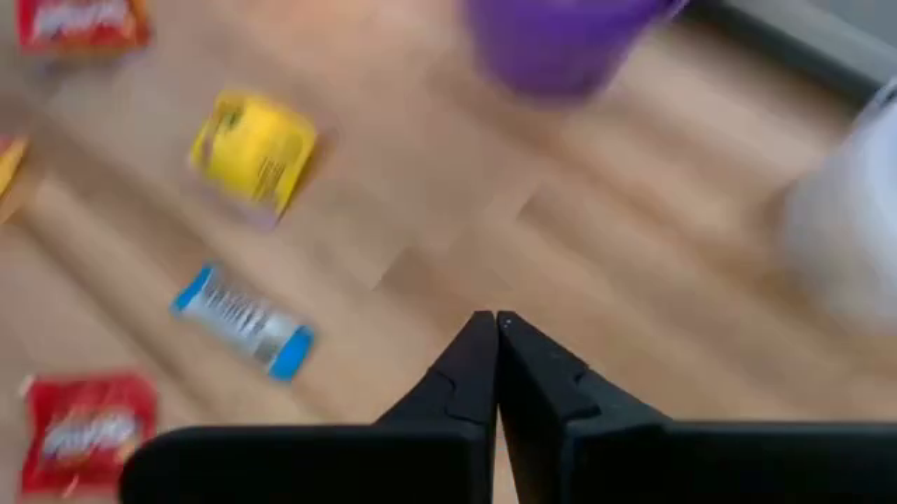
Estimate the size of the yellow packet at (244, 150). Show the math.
Actual span ≈ 7.2 cm
Opposite edges: (201, 129), (299, 178)
Apparent span = √((299 - 201)² + (178 - 129)²) = 110 px
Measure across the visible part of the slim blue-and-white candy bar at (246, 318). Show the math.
Actual span ≈ 3.0 cm
Opposite edges: (231, 342), (259, 300)
Apparent span = √((259 - 231)² + (342 - 300)²) = 50 px
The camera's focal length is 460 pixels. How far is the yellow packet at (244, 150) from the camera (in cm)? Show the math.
Distance from the camera = focal length × actual span / apparent span = 460 × 7.2 / 110 = 30.1 cm
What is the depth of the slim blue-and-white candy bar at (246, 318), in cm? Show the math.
Distance from the camera = focal length × actual span / apparent span = 460 × 3.0 / 50 = 27.6 cm
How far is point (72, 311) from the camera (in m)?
0.307
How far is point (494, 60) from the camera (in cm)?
28.7
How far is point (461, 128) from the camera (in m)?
0.309
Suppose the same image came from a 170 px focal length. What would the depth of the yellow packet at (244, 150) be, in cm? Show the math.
Distance from the camera = focal length × actual span / apparent span = 170 × 7.2 / 110 = 11.1 cm
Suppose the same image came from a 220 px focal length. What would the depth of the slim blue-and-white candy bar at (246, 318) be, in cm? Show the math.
Distance from the camera = focal length × actual span / apparent span = 220 × 3.0 / 50 = 13.2 cm
